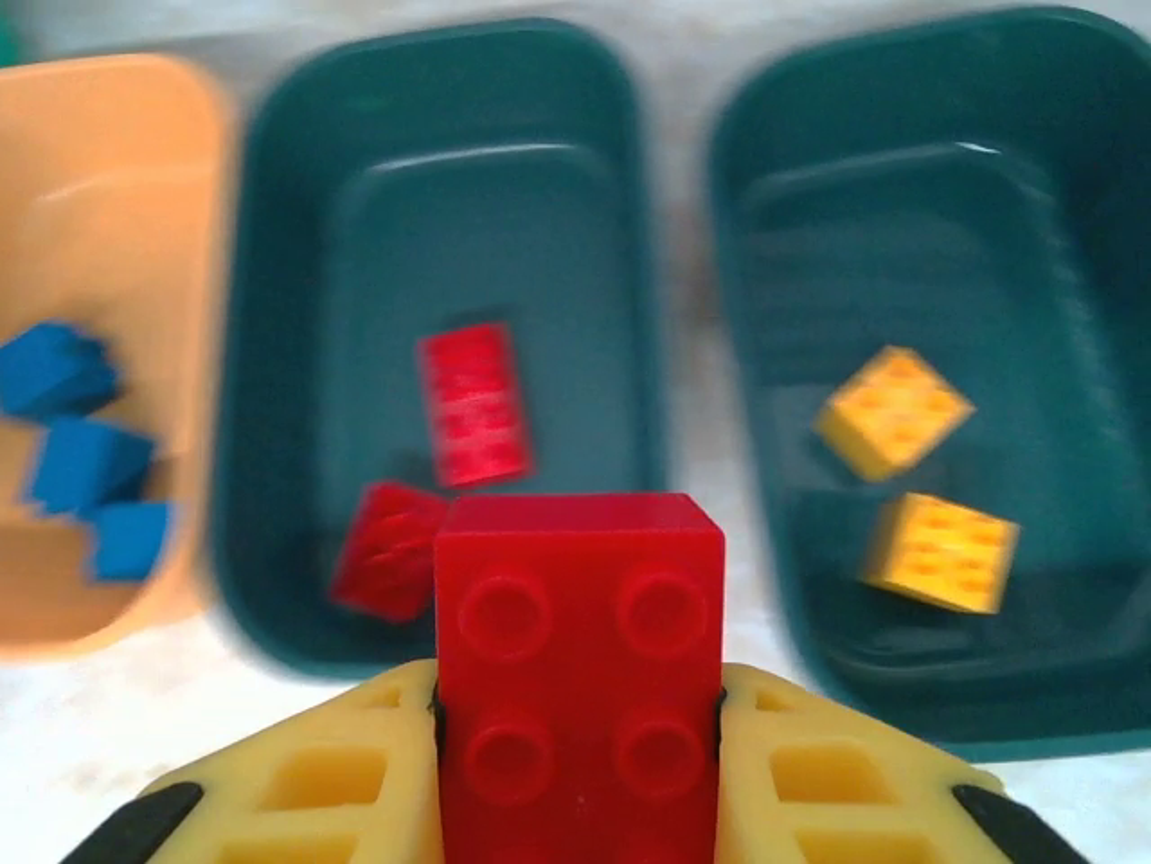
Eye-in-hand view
Could you tell me the width of the small yellow brick located at (896,409), in mm?

46 mm.

